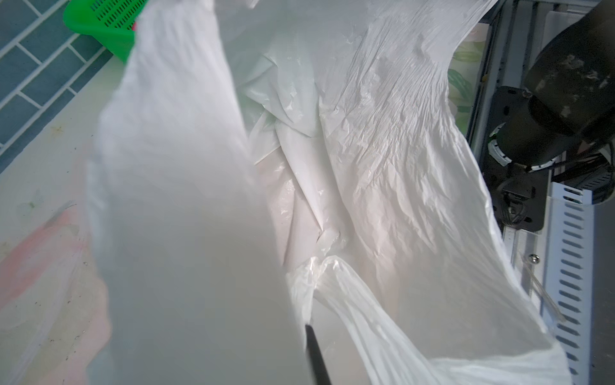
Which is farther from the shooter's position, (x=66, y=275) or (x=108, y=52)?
(x=108, y=52)

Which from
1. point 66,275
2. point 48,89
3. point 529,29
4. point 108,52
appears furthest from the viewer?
point 108,52

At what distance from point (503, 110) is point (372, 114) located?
0.25 m

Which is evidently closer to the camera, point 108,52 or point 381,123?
point 381,123

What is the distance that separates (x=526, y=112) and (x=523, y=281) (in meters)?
0.17

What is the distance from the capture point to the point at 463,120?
313 millimetres

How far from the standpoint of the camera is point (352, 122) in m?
0.20

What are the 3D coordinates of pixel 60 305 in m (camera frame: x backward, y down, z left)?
(-0.283, 0.120, 0.318)

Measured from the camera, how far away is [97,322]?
271 mm

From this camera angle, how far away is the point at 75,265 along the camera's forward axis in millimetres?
301

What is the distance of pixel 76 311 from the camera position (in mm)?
279

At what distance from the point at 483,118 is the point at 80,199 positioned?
2.016ft

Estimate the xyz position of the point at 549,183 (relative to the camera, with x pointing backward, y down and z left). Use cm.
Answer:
(-26.1, -2.8, -30.2)

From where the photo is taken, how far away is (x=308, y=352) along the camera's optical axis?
0.08 meters

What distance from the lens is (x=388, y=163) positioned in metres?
0.18

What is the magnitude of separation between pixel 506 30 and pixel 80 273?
733mm

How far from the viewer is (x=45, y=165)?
0.38 meters
